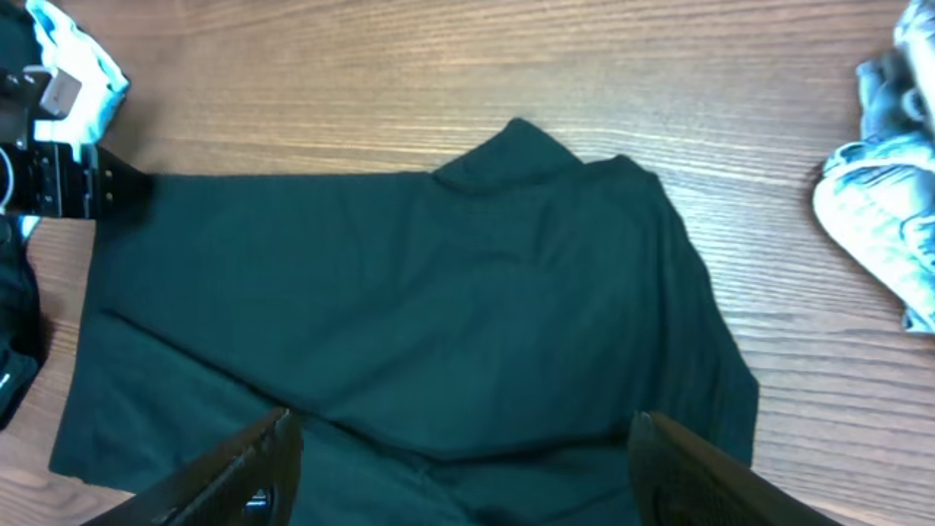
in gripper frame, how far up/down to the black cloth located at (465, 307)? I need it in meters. 0.121 metres down
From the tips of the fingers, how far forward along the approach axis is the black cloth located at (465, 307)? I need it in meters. Around 0.260 metres
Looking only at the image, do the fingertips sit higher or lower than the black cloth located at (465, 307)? Lower
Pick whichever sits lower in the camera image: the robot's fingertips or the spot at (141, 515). The spot at (141, 515)
